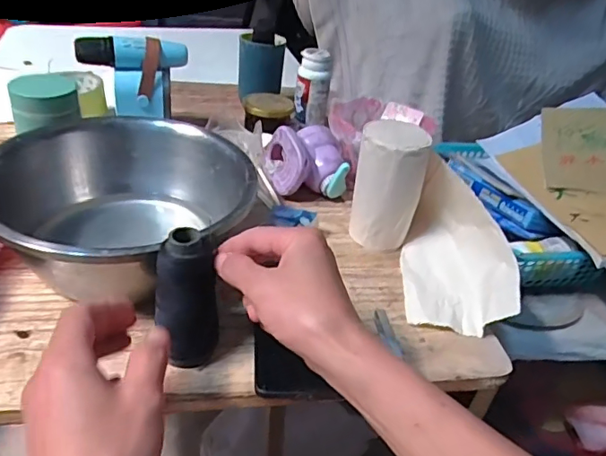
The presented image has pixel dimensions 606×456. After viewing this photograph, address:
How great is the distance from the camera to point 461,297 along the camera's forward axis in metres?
0.491

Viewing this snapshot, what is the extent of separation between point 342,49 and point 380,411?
2.733ft

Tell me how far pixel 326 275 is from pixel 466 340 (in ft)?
0.650

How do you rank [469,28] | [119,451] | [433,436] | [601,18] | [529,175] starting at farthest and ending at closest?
[601,18]
[469,28]
[529,175]
[433,436]
[119,451]

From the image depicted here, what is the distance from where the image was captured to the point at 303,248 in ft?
1.070

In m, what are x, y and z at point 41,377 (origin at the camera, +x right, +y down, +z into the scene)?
(-0.126, 0.072, 0.251)

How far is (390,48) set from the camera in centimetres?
93.9

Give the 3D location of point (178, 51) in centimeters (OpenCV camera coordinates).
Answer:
(-15.5, -22.0, 65.1)

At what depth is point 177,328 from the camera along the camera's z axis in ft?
1.230

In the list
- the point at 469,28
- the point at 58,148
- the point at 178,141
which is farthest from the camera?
the point at 469,28

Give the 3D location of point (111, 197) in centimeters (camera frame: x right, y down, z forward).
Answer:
(-18.1, -2.9, 49.6)

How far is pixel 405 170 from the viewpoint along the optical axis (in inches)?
19.58

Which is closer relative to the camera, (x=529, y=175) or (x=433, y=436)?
(x=433, y=436)

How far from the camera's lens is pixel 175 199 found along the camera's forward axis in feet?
1.728

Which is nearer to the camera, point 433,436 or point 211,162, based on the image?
point 433,436

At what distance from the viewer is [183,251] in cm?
34.5

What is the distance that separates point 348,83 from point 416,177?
0.553m

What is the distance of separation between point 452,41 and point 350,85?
0.215 meters

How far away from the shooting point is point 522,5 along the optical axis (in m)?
0.963

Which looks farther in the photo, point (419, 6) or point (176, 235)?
point (419, 6)

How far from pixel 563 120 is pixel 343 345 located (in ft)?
2.211

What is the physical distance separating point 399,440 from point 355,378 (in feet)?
0.127

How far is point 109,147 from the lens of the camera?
0.475 m
